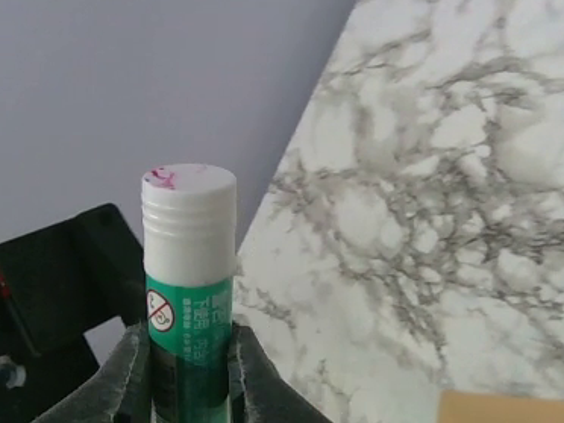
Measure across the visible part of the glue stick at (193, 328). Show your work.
Real size ≈ 1.8 cm
Endpoints: (149, 328), (231, 328)
Size in the image = 231 − 149 = 82 px
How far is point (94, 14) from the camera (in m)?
0.662
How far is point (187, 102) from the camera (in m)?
0.727
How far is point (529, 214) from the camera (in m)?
0.409
